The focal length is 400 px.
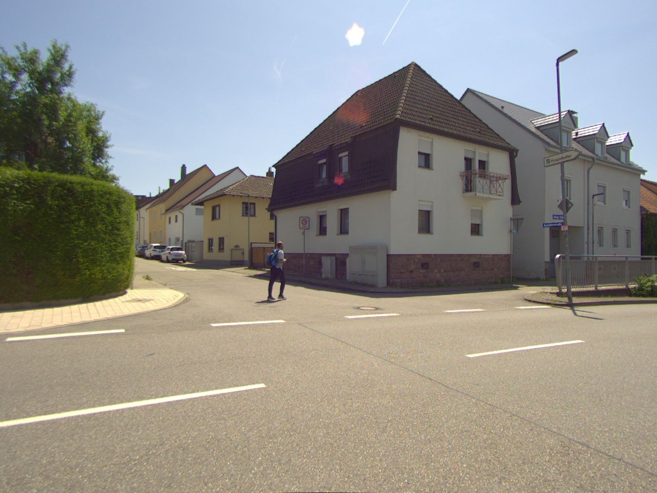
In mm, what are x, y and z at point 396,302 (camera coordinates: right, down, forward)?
(1940, 1561, 11621)

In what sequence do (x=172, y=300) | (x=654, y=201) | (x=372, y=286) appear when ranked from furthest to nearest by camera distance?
(x=654, y=201), (x=372, y=286), (x=172, y=300)

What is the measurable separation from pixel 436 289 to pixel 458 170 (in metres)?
6.28

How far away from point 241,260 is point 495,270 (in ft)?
64.4

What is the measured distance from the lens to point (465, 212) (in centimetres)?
2013

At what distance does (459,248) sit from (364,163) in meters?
6.22

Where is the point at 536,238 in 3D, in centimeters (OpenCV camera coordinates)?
(1246, -44, 2441)

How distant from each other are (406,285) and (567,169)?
15.7 m

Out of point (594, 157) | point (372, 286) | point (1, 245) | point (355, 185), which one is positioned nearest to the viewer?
point (1, 245)

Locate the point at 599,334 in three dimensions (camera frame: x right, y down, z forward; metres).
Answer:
(5.01, 1.56, 7.50)

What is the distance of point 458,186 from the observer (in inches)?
782

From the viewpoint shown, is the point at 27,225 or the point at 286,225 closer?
the point at 27,225

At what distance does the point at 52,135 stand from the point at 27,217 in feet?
22.6

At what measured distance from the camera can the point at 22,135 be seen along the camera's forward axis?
14.1 metres

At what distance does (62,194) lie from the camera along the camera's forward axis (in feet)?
30.0

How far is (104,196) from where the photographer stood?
10.4m

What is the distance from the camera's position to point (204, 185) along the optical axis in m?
47.4

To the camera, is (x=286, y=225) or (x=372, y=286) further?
(x=286, y=225)

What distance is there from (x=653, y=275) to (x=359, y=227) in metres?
13.9

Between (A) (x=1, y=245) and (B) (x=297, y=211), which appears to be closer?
(A) (x=1, y=245)

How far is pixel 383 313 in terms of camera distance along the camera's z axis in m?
9.45

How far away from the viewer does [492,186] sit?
21.3 m

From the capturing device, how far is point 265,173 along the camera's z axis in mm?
38900
